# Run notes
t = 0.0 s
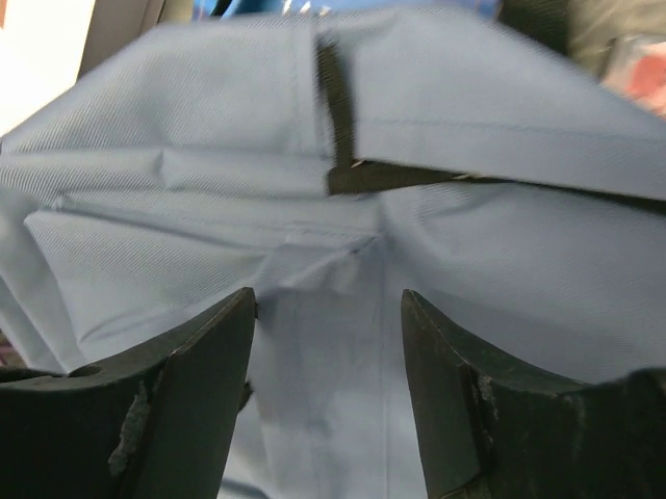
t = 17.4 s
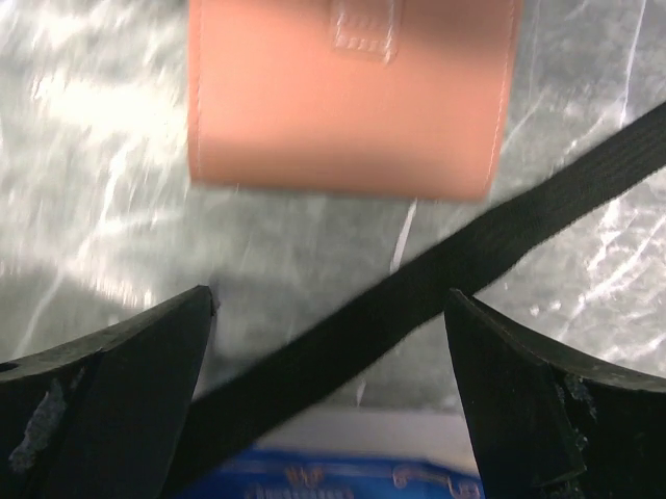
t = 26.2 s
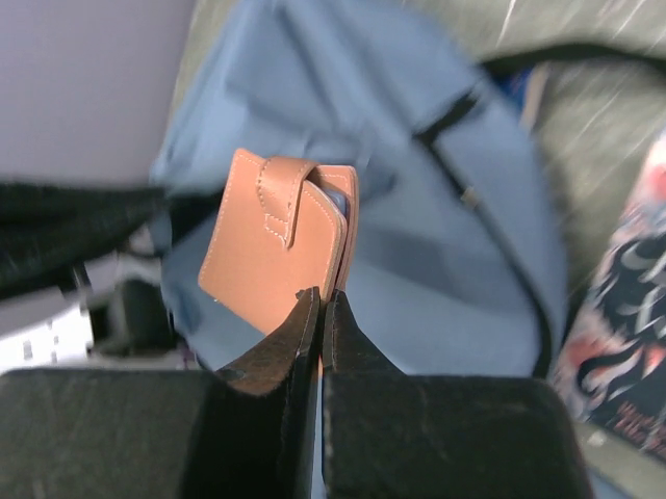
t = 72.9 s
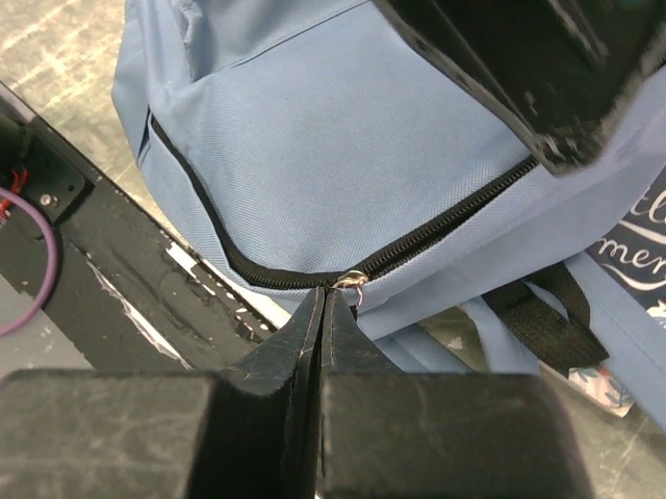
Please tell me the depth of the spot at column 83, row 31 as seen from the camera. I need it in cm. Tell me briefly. The spot at column 83, row 31 sits about 42.5 cm away.
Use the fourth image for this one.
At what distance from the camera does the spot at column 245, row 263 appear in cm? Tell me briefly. The depth is 17.8 cm.
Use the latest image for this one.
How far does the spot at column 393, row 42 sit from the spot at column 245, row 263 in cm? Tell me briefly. Just about 14.3 cm.
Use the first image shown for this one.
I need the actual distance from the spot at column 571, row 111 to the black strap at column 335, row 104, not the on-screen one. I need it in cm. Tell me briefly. My estimate is 8.6 cm.
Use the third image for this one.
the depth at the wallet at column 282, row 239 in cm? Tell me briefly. It's about 16.4 cm away.
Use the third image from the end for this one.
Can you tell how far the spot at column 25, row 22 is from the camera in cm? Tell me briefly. Looks like 12.8 cm.
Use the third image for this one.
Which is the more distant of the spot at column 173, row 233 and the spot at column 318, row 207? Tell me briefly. I think the spot at column 173, row 233.
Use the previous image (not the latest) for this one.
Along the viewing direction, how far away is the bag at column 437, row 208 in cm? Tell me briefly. 26.9 cm from the camera.
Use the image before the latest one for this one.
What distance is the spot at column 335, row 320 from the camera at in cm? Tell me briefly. 10.8 cm, roughly.
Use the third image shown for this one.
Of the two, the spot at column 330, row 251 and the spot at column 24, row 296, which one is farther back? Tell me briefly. The spot at column 24, row 296 is further away.
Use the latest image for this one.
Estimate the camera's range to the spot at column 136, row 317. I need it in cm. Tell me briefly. Approximately 33.0 cm.
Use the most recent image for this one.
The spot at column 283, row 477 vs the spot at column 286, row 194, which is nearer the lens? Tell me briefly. It looks like the spot at column 283, row 477 is nearer.
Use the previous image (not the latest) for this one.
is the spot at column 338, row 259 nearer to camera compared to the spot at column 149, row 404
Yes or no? no
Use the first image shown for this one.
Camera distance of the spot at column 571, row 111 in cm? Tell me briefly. Maybe 14.3 cm.
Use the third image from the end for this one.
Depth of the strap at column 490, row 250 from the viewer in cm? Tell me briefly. Maybe 17.3 cm.
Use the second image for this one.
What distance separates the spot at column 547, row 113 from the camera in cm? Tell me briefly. Maybe 16.6 cm.
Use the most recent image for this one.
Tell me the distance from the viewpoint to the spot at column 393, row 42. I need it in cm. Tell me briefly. The depth is 21.9 cm.
